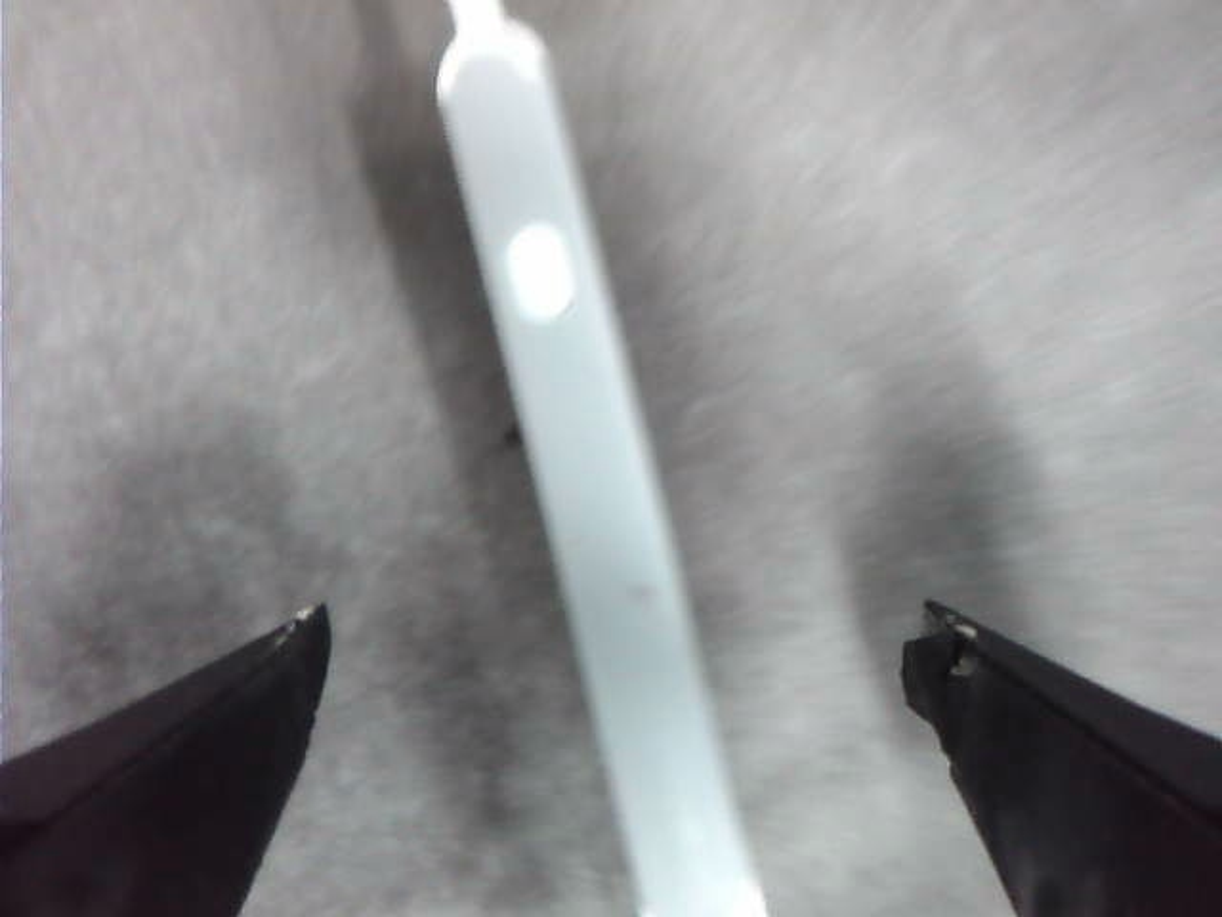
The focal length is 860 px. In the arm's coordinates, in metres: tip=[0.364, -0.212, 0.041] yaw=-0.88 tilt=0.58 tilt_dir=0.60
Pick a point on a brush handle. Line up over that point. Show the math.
Brush handle: pixel (583, 497)
Spot straight below the gripper: (618, 637)
Gap right in the image ≈ -0.007 m
Gap up in the image ≈ 0.025 m
Image right, in the arm's axes = (cos(yaw), sin(yaw)) = (cos(-0.88), sin(-0.88)) = (0.637, -0.771)
Image up, in the arm's axes = (-sin(yaw), cos(yaw)) = (0.771, 0.637)
Move = gap right × image right + gap up × image up = -0.007 × (0.637, -0.771) + 0.025 × (0.771, 0.637) = (0.015, 0.021) m
Goal = tip + move = (0.364, -0.212) + (0.015, 0.021) = (0.379, -0.191) m
Distance to move = √(0.015² + 0.021²) = 0.026 m
Lined up before moving (within 0.02 m)? 0.026 ≥ 0.02, so no
